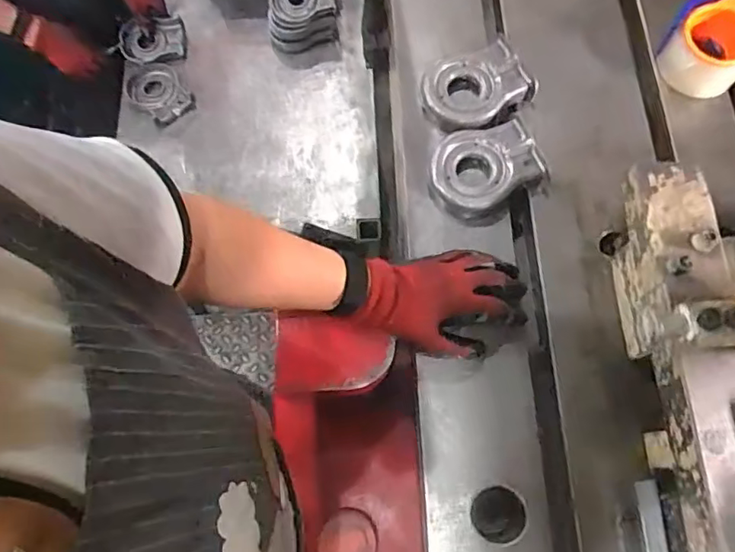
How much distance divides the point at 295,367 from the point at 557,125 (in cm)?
43.4

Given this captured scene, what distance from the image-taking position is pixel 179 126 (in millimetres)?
1105

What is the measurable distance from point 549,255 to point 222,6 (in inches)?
37.58

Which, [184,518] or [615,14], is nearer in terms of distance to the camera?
[184,518]

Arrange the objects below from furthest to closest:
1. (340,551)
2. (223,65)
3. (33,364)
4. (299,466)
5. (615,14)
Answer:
1. (223,65)
2. (615,14)
3. (299,466)
4. (340,551)
5. (33,364)

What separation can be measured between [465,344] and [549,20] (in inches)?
18.73

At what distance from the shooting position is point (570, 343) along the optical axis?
591 millimetres

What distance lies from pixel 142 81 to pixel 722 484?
112.3cm

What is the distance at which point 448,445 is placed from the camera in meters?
0.564

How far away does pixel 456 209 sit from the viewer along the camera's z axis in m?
0.635

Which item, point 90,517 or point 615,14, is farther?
point 615,14

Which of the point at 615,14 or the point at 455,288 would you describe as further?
the point at 615,14

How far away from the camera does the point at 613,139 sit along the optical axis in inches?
26.75

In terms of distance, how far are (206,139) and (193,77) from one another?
0.489ft

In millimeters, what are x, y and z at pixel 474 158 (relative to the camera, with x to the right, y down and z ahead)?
(123, -134, 648)

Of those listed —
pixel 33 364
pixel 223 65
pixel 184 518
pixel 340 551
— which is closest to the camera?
pixel 33 364

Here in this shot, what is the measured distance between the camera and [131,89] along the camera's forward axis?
1.116m

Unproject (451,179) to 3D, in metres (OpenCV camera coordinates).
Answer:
(0.094, -0.108, 0.631)

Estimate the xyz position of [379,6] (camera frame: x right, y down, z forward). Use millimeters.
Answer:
(17, -382, 799)

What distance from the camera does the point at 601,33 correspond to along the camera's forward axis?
760mm

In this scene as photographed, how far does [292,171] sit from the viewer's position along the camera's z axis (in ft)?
3.509

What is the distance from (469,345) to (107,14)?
101.2 cm

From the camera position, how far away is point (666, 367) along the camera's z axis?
0.502m
